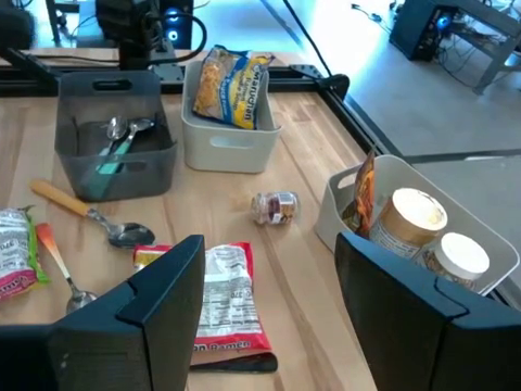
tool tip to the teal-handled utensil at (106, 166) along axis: 297 millimetres
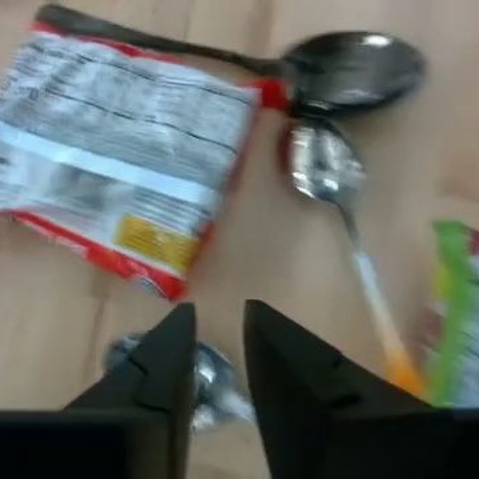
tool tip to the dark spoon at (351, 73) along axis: 98 millimetres
